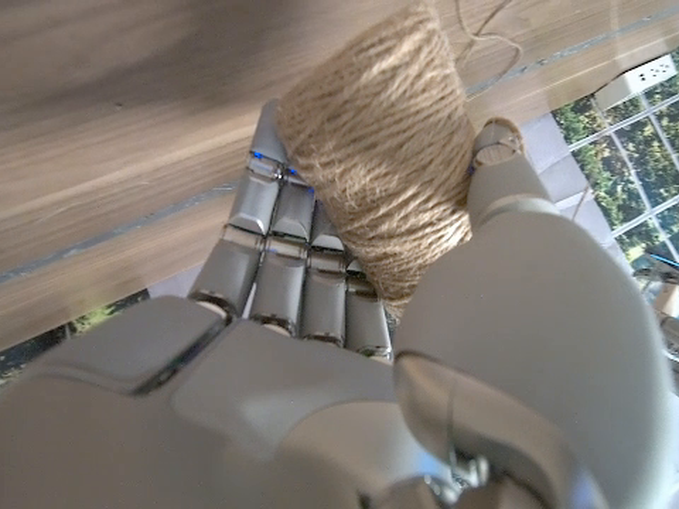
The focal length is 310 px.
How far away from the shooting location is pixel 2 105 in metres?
0.143

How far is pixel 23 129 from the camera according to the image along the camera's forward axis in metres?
0.158

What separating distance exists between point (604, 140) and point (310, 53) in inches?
31.90

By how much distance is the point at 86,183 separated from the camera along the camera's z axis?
0.215m

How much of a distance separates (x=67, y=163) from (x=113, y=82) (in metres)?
0.066

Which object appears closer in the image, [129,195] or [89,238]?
[129,195]

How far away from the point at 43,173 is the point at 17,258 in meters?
0.121

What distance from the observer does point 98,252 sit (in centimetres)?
32.1

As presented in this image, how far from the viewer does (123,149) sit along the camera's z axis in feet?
0.651

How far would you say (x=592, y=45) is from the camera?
38.5cm

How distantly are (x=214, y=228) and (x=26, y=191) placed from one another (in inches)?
8.31

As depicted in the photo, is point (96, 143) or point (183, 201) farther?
point (183, 201)

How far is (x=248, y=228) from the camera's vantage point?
0.358 feet

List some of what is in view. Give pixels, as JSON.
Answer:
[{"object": "spool", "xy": [384, 156]}]

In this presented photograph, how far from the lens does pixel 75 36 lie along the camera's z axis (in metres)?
0.129

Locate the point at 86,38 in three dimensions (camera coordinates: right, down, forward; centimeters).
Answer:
(-9.5, -7.5, 13.1)

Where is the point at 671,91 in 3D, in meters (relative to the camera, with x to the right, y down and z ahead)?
(0.808, -0.368, 0.705)
